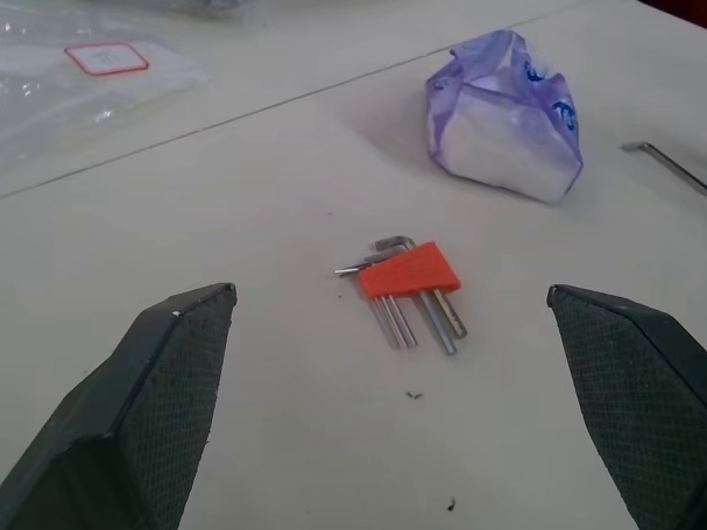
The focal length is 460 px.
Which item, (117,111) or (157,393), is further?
(117,111)

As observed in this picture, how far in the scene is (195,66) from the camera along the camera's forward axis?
34.5cm

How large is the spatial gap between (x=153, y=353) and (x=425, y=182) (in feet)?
0.836

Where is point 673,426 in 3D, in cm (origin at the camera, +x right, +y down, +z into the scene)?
(4.5, 2.3, 6.4)

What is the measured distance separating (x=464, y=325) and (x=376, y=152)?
0.144 metres

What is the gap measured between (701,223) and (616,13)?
1.549ft

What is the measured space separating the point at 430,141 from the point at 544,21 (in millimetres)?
375

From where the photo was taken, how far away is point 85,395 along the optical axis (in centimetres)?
6.0

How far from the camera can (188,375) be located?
0.075 metres

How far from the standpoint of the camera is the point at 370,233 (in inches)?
10.14

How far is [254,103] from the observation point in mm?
326

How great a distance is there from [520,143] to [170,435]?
0.274 metres

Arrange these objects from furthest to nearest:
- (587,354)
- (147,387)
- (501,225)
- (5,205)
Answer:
(501,225), (5,205), (587,354), (147,387)

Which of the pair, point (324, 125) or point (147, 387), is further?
point (324, 125)

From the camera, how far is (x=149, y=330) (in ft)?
0.234

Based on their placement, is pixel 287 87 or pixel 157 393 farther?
pixel 287 87

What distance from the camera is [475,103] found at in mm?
278

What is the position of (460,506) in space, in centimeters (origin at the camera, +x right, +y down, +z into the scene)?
(3.7, 8.4, 16.0)

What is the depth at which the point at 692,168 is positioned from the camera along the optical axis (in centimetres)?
37.4

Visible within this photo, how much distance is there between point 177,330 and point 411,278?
0.170 metres

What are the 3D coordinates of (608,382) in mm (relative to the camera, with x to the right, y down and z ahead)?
(45, 21, 81)

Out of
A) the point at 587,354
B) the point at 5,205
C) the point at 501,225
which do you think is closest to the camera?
the point at 587,354

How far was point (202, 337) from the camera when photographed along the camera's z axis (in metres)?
0.082
